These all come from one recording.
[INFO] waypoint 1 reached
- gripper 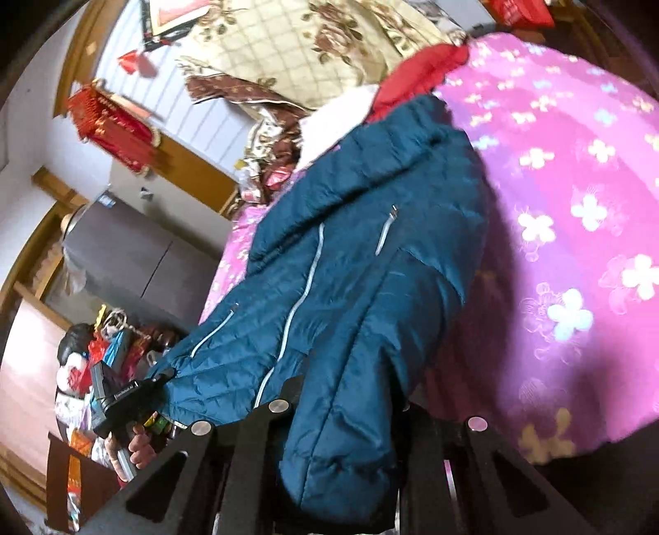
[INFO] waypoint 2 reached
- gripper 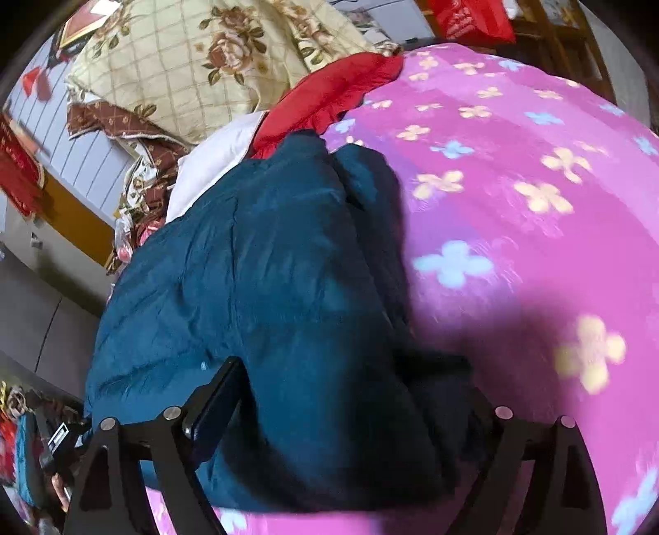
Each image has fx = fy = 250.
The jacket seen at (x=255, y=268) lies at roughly 4.3 inches from the camera.
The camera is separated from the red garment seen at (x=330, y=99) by 14.3 inches.
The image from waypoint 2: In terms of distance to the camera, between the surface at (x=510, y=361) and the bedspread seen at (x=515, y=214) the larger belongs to the bedspread seen at (x=515, y=214).
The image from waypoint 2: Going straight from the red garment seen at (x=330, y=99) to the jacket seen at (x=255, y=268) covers 16.6 inches.
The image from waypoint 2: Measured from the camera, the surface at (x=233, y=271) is 4.6 inches away.
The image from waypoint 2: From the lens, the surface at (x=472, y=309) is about 4.6 inches away.
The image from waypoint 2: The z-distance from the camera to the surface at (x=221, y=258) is 4.9 inches.
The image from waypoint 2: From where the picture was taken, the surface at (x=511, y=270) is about 4.4 inches away.
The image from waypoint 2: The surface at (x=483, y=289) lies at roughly 4.6 inches from the camera.
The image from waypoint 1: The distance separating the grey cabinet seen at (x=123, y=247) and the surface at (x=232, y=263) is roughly 36.6 inches.
